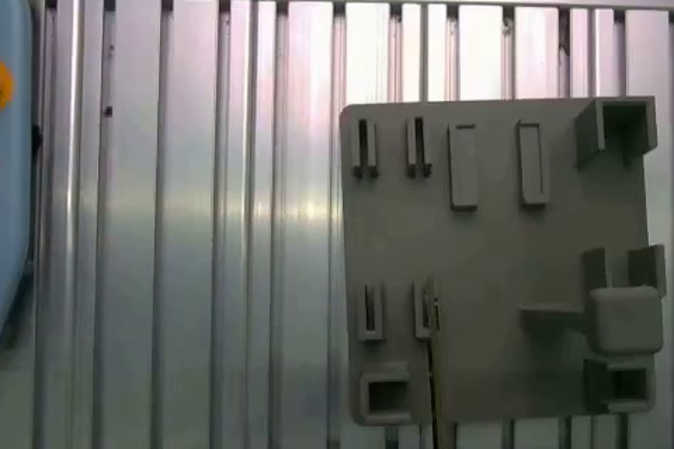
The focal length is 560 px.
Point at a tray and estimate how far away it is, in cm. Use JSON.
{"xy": [524, 253], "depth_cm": 37.5}
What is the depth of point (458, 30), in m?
0.390
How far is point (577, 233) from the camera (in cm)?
37.6
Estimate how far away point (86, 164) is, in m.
0.376
